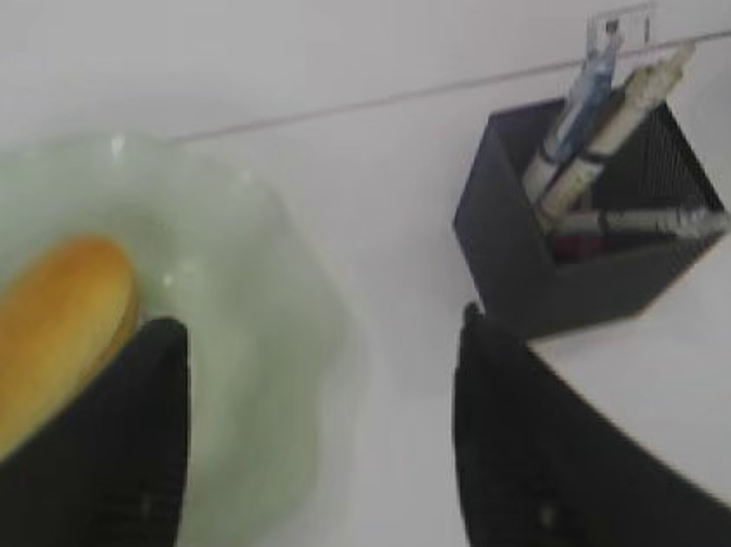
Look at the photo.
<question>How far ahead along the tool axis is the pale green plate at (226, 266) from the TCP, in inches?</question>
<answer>Around 10.1 in to go.</answer>
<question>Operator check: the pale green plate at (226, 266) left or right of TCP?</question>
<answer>Left for the pale green plate at (226, 266).</answer>
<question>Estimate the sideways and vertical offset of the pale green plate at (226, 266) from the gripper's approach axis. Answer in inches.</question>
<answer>You'd move 1.6 in left and 4.8 in down.</answer>
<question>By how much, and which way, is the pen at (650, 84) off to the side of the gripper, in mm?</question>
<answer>Maybe 125 mm right.</answer>
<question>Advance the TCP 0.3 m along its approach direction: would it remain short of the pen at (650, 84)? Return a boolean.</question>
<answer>False</answer>
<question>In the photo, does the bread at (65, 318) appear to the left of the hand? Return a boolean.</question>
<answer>True</answer>
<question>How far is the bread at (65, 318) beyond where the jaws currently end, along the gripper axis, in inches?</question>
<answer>Approximately 7.8 in.</answer>
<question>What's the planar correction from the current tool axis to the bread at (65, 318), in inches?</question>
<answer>Shift 4.0 in left and 4.5 in down.</answer>
